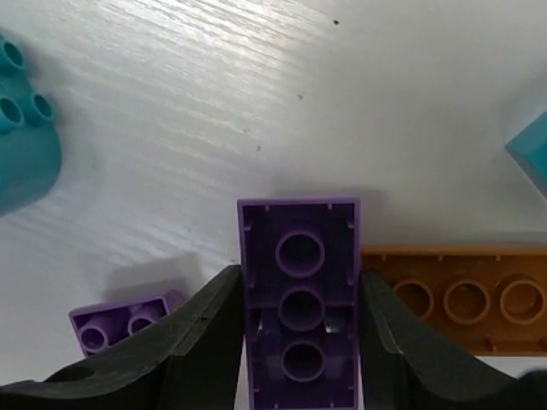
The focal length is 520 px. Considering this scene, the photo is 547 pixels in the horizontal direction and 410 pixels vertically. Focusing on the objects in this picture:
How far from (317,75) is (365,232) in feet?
0.17

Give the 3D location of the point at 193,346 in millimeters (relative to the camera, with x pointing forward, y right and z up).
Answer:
(91, -14, -24)

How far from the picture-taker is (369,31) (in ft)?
0.49

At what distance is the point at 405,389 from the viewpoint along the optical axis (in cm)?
6.8

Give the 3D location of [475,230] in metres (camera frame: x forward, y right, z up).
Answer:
(0.160, 0.064, -0.008)

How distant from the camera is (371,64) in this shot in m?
0.15

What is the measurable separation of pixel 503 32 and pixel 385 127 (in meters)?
0.04

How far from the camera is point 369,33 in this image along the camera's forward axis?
0.490ft

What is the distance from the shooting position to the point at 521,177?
0.15m

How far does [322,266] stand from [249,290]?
2.1 centimetres

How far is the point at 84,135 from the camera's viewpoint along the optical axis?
0.17 meters

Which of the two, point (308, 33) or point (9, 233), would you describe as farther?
point (9, 233)

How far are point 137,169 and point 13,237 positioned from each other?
4.9 cm

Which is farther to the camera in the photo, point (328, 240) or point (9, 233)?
point (9, 233)

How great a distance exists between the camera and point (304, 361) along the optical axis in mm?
148

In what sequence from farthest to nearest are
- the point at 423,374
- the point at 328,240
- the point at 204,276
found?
the point at 204,276
the point at 328,240
the point at 423,374

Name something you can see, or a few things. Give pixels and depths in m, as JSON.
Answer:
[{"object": "upside-down purple brick", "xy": [300, 297], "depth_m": 0.146}, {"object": "brown brick", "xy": [471, 298], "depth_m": 0.154}]

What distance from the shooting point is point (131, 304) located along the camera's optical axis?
15.9 cm
